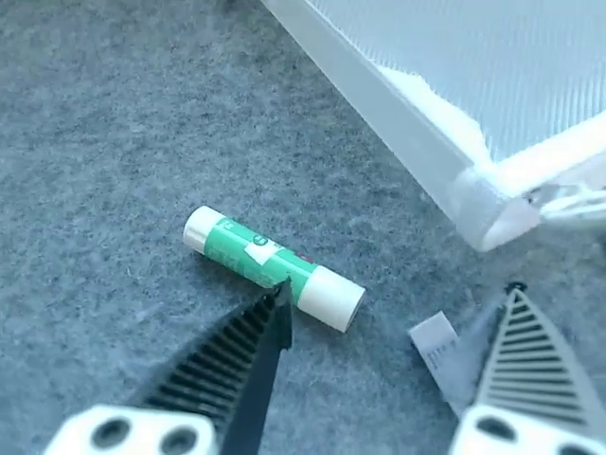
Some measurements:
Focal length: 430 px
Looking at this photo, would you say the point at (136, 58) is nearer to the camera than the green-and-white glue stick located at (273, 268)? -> No
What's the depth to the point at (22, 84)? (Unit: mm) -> 250
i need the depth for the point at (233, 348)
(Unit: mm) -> 100
